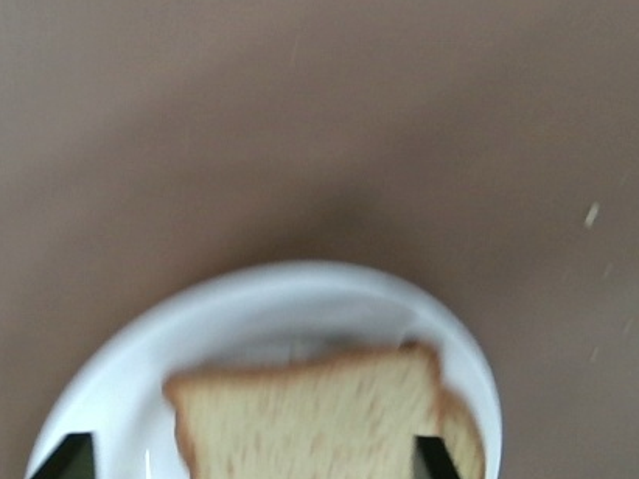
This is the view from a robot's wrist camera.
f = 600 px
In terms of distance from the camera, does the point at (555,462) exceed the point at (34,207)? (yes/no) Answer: yes
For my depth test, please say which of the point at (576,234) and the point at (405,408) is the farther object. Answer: the point at (576,234)
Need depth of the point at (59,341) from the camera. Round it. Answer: 26 centimetres
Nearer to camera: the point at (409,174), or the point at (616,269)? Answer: the point at (409,174)
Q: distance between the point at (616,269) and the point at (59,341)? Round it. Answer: 29 centimetres
